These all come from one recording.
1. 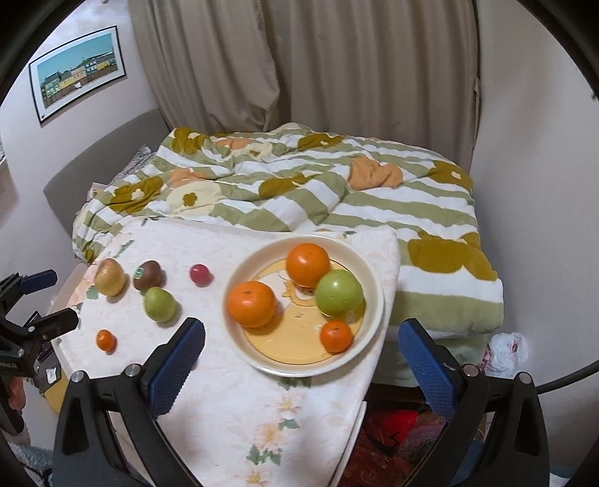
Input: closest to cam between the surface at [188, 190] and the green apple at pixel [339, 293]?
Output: The green apple at pixel [339, 293] is nearer.
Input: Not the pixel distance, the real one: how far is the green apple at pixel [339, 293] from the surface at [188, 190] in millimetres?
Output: roughly 846 millimetres
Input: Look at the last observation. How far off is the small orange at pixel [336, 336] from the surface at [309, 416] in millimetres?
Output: approx 94 millimetres
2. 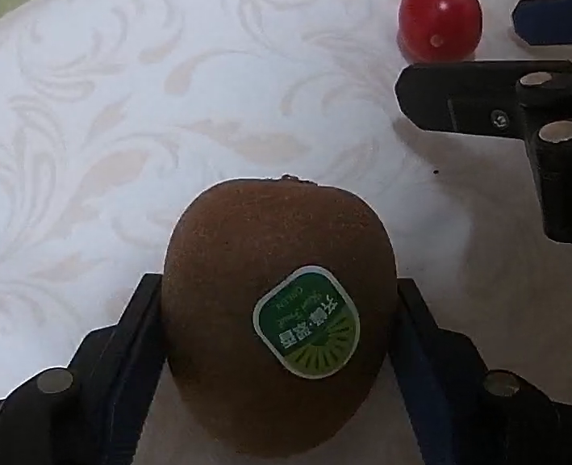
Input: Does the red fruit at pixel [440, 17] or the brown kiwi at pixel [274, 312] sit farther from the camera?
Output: The red fruit is farther.
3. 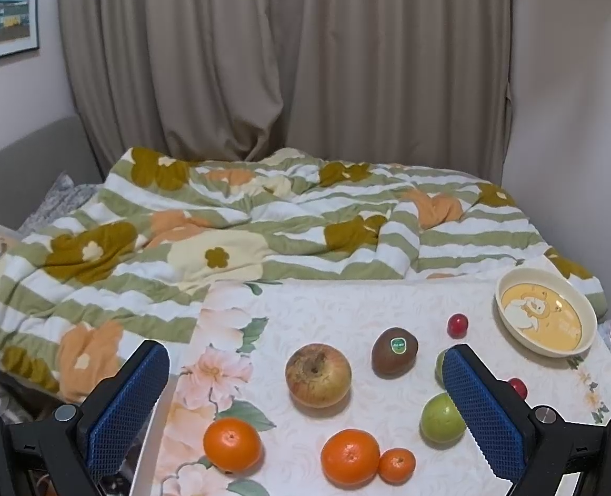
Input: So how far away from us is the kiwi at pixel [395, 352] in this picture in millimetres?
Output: Maybe 356 millimetres.
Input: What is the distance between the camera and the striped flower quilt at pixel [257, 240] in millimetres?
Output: That's 885 millimetres.
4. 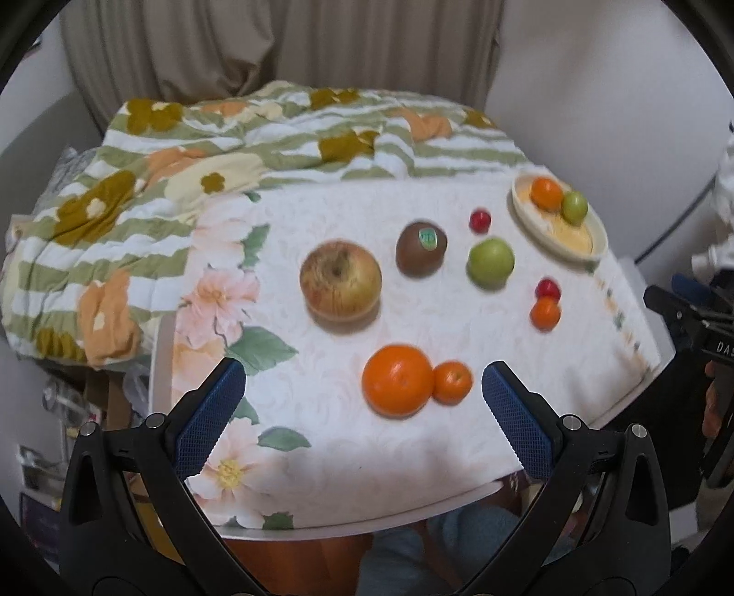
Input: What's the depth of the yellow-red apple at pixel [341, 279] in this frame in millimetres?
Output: Close to 227 millimetres.
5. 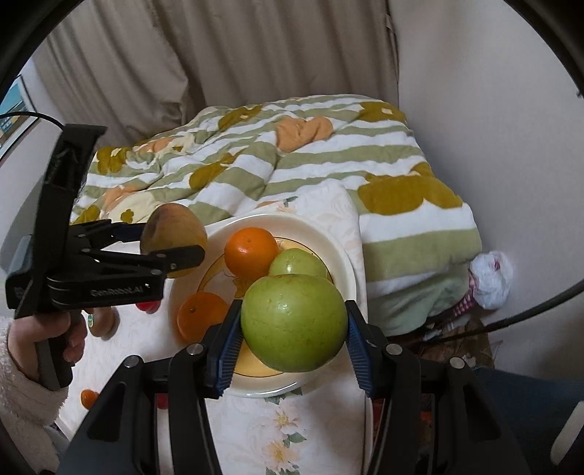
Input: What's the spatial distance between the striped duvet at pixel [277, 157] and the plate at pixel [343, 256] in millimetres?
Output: 574 millimetres or so.
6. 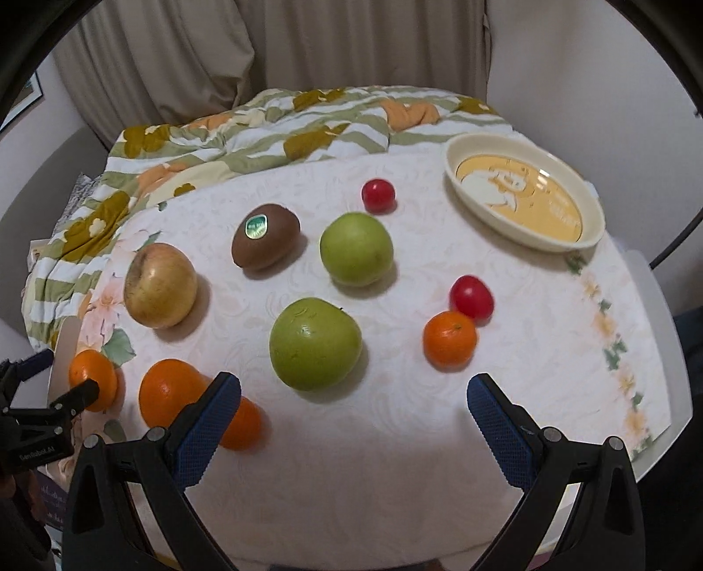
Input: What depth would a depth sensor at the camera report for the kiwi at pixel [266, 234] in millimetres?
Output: 195 millimetres or so.
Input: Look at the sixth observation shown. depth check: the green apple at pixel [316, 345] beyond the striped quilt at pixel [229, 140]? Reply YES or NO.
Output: NO
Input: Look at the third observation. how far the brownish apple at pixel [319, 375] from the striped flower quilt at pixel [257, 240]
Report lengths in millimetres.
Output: Straight line: 609 millimetres.
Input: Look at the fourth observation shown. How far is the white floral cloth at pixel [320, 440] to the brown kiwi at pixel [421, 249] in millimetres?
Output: I'd say 203 millimetres.
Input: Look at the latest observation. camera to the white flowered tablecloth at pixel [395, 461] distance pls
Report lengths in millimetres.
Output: It's roughly 141 millimetres from the lens.
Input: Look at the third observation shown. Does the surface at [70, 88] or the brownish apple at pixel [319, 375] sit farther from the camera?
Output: Probably the surface at [70, 88].
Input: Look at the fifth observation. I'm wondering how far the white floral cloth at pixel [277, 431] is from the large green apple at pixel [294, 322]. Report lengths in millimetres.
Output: Estimated: 164 millimetres.
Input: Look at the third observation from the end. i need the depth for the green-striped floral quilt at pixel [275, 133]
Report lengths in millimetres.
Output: The camera is 762 millimetres from the green-striped floral quilt at pixel [275, 133].
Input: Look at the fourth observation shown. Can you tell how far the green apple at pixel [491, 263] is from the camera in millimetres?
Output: I'd estimate 275 millimetres.
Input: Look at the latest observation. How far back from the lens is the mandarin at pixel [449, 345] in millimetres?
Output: It's 151 millimetres away.
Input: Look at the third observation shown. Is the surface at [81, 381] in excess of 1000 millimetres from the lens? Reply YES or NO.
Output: NO
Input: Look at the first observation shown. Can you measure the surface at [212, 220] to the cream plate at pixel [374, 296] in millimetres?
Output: It's about 647 millimetres.
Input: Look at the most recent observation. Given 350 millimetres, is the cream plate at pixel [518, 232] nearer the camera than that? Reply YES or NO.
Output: YES
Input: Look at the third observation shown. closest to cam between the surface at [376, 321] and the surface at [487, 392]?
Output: The surface at [487, 392] is in front.
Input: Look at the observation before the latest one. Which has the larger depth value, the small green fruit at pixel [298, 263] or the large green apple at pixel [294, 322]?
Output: That's the small green fruit.
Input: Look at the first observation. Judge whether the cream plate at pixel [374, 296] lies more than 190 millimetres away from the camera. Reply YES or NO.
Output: YES
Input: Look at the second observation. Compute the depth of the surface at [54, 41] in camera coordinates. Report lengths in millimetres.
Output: That's 157 millimetres.
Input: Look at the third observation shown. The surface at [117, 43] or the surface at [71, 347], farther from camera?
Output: Probably the surface at [117, 43].
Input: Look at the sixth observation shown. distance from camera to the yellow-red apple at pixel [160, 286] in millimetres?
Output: It's about 162 millimetres away.
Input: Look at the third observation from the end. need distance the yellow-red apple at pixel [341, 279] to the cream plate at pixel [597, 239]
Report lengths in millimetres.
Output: ~440 millimetres
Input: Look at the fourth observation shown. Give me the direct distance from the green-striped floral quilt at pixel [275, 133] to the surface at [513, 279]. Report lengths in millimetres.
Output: Looks like 788 millimetres.
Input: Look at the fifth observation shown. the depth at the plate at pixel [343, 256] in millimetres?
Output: About 212 millimetres.
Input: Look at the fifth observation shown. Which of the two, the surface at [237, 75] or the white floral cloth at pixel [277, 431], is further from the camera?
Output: the surface at [237, 75]
